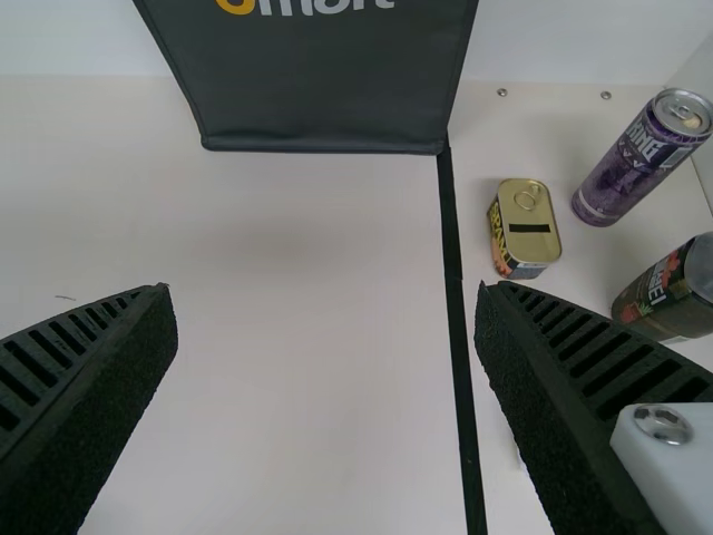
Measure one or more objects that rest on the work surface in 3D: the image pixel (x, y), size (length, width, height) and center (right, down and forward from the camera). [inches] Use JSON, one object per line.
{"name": "yellow rectangular tin can", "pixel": [525, 235], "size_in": [4.1, 2.5, 1.8], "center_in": [6.8, -1.5, 18.5]}

